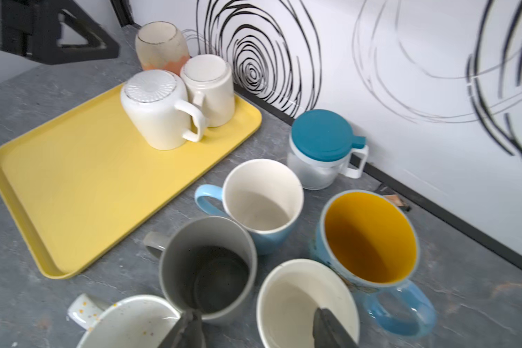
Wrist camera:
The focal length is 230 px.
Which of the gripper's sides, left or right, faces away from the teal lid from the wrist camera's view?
Left.
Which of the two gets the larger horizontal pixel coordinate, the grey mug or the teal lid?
The teal lid.
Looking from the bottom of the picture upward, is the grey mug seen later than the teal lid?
No.
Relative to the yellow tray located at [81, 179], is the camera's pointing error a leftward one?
No.
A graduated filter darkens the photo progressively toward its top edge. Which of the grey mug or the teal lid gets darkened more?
The teal lid.
